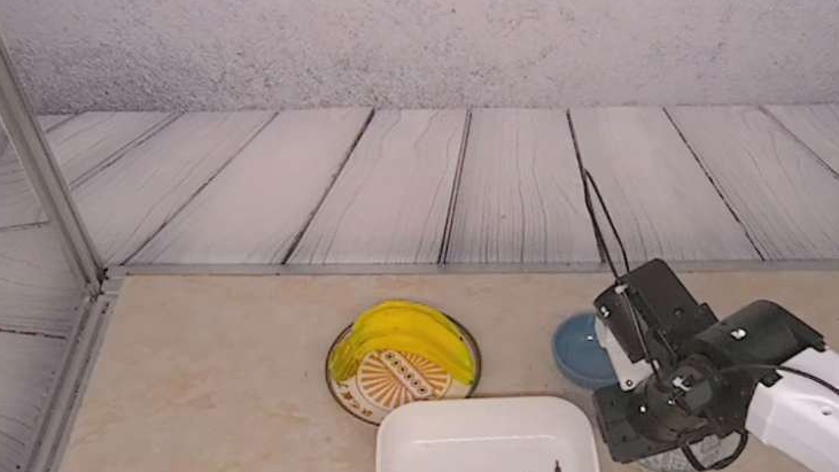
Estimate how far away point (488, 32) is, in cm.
100.3
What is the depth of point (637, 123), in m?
1.096
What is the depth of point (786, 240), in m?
1.239
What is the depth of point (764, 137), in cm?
111.3
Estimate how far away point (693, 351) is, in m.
0.585
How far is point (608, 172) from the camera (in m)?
1.150
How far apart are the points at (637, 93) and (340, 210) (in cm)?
42.2
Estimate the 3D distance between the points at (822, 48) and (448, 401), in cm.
61.1
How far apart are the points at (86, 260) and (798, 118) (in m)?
0.979
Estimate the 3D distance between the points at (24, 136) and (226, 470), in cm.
48.2
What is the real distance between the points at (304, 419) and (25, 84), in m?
0.523
